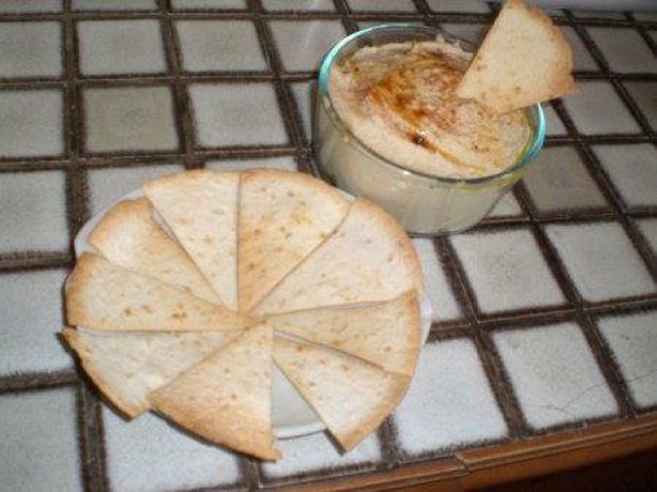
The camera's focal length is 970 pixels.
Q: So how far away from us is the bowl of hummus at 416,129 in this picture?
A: Roughly 24.1 inches
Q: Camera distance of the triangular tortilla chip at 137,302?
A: Roughly 21.5 inches
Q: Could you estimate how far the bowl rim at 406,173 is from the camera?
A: Roughly 23.3 inches
